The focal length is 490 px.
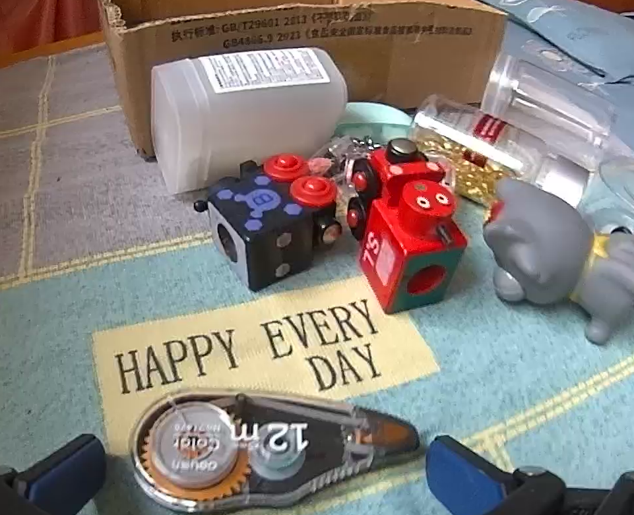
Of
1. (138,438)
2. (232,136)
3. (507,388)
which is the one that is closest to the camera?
(138,438)

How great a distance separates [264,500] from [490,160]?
0.183m

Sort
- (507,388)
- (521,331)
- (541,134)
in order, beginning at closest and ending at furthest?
1. (507,388)
2. (521,331)
3. (541,134)

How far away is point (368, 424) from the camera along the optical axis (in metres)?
0.143

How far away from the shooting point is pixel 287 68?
21.4 cm

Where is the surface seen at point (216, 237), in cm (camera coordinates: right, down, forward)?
(-4.3, -0.9, 20.8)

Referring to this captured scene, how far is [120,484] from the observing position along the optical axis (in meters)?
0.131

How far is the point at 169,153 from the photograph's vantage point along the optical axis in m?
0.222

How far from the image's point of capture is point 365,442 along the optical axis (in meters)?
0.139

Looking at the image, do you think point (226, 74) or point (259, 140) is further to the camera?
point (259, 140)

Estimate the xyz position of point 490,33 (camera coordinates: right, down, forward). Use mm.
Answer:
(120, -154, 297)

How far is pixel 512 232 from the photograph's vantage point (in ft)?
0.588

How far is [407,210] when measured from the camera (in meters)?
0.168

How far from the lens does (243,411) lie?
0.473 feet

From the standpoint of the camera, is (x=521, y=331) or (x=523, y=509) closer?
(x=523, y=509)

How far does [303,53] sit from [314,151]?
50 mm

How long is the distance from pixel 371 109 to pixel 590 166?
0.558 ft

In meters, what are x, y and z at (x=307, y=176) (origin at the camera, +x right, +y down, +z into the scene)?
(-0.004, -0.034, 0.207)

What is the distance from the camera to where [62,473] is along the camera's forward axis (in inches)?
3.92

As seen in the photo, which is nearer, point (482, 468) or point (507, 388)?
point (482, 468)

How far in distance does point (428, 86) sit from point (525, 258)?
17.4cm

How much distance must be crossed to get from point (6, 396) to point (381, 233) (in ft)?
0.499

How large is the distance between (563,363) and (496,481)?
104 mm
